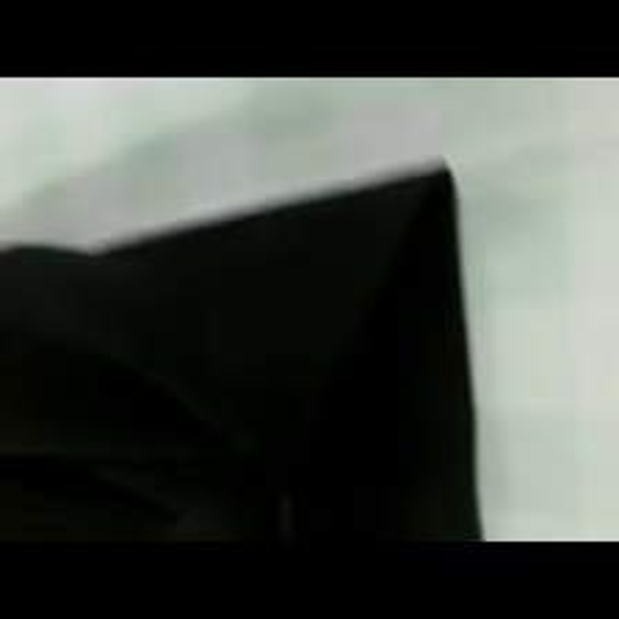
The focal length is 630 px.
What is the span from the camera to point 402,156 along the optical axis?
0.778 feet

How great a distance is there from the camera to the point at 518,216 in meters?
0.221

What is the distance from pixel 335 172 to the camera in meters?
0.255

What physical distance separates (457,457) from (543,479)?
1.23 inches

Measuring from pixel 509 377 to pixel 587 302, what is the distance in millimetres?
38

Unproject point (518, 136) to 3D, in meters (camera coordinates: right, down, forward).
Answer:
(0.084, -0.070, 0.213)

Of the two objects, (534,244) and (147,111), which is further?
(147,111)

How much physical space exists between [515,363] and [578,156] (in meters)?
0.074

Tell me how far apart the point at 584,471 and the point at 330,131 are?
0.159 meters

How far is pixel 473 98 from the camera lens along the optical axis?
8.58 inches

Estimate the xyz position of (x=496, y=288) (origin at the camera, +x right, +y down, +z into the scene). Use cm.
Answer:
(8.3, -2.0, 23.1)

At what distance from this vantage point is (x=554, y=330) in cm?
22.2

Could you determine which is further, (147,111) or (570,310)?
(147,111)

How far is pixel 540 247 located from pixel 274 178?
0.367 feet

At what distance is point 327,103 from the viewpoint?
250 mm

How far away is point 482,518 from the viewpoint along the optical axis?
0.252m

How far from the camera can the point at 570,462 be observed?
0.752 ft

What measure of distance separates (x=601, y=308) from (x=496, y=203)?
0.050 meters

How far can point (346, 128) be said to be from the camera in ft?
0.813

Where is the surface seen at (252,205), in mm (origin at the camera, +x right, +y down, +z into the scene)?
(-7, -61, 282)
